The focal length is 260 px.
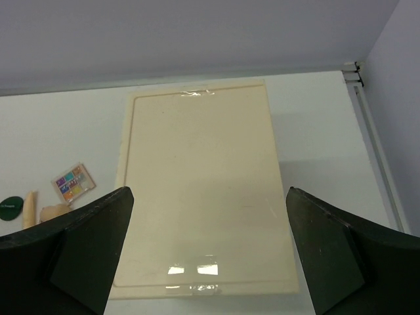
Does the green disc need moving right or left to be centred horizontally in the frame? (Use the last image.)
right
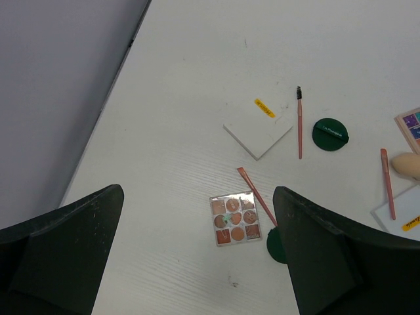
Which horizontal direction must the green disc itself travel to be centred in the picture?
left
